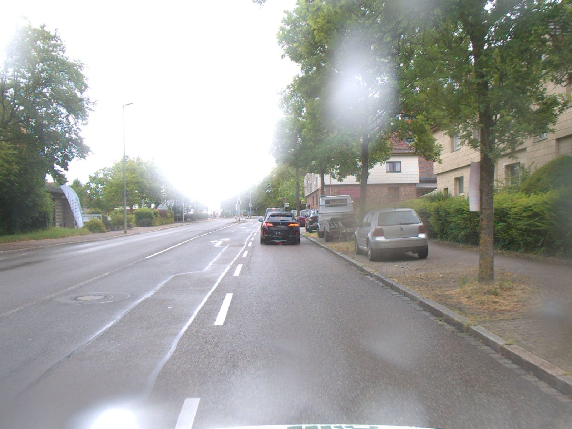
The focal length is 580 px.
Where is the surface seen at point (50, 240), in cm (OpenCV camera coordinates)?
(-1536, 161, 3811)

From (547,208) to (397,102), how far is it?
971 centimetres

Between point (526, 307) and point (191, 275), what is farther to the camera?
point (191, 275)

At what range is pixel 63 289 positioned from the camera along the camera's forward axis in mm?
11836

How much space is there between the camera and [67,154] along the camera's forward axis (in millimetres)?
36564

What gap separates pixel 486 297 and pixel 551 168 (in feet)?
31.3

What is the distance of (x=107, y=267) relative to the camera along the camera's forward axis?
16.2 metres

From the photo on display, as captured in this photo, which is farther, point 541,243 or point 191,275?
point 541,243

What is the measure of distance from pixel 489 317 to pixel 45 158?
32158 millimetres

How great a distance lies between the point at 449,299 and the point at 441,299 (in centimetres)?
17

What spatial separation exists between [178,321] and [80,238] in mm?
34964

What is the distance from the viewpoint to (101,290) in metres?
11.1

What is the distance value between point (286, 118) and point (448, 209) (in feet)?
55.5

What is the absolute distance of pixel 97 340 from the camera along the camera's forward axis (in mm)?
7009

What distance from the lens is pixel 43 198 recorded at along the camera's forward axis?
4029 centimetres

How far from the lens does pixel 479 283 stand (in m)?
10.0

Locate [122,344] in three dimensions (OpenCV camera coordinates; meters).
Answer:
(-1.87, 1.41, 6.66)

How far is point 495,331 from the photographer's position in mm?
7009

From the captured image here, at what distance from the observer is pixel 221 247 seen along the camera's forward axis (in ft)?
83.2

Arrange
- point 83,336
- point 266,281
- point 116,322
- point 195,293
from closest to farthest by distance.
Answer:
point 83,336 < point 116,322 < point 195,293 < point 266,281

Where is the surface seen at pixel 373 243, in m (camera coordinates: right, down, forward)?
(2.52, 0.78, 16.50)

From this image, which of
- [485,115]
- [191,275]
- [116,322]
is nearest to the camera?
[116,322]

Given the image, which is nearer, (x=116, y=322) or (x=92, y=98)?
(x=116, y=322)
